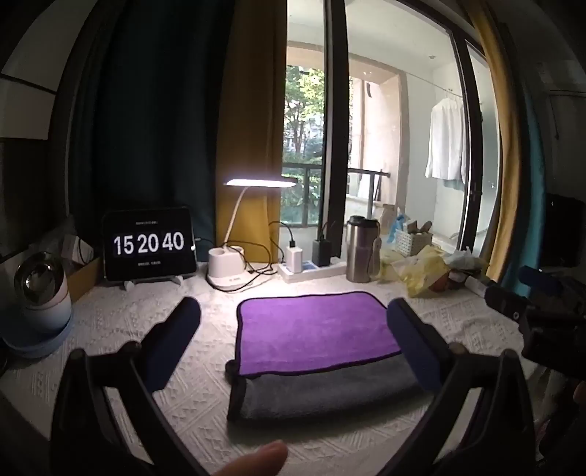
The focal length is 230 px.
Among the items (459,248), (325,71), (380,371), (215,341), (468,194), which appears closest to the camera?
(380,371)

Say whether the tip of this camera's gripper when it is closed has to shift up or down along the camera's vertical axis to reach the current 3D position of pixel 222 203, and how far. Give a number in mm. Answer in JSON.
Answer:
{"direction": "up", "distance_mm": 121}

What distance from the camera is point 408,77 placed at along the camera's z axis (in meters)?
1.872

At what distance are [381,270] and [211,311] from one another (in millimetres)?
436

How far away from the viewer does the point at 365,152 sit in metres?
2.751

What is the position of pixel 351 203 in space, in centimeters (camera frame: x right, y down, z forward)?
(75.1, -41.8, 269.9)

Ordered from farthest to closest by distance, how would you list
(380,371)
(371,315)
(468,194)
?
(468,194)
(371,315)
(380,371)

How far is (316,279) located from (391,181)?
216.9 centimetres

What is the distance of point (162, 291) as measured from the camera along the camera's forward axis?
1.449 feet

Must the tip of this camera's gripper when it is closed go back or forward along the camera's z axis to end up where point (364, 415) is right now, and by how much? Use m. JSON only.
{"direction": "forward", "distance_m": 0.060}

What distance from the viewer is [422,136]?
2.065 m

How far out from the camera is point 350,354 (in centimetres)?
30.0

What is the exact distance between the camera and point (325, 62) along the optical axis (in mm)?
639

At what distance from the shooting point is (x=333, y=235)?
0.763m

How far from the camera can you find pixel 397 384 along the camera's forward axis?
8.51 inches

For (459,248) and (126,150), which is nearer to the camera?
(126,150)

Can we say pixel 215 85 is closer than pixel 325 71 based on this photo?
Yes

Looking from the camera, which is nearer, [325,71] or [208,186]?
[208,186]

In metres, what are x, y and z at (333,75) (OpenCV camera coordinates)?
(0.145, -0.554, 0.613)

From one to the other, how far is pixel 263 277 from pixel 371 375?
0.389 m

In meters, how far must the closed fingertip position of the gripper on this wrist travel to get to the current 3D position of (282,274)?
0.452

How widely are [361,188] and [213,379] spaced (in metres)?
2.565

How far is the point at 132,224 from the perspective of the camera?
1.524 ft

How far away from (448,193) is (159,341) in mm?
2707

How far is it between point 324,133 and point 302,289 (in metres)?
0.523

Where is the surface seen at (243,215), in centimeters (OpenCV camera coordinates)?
(-12.0, -5.3, 55.2)

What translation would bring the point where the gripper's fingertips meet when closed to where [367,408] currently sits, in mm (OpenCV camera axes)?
(89, 164, 63)
